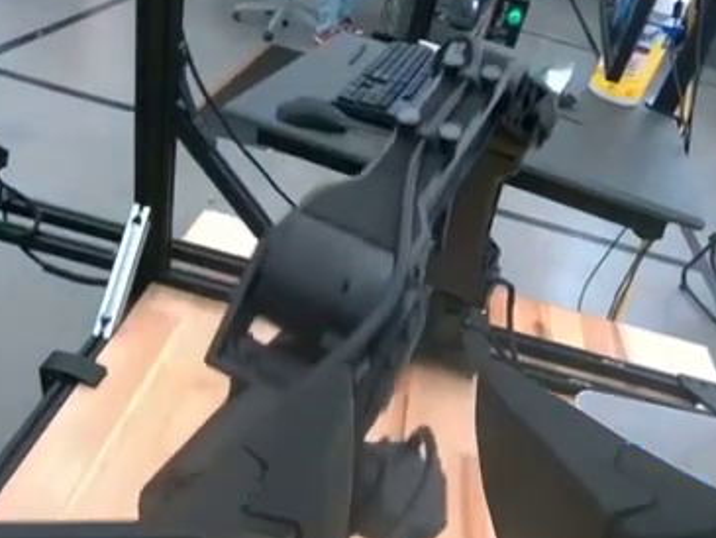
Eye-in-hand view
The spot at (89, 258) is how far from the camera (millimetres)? 782 mm
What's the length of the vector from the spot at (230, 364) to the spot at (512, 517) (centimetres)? 22.0 cm
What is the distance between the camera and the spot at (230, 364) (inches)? 11.5 in
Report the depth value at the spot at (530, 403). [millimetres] 86 mm
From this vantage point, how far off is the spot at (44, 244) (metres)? 0.787 m
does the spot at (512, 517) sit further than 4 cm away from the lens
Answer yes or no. yes
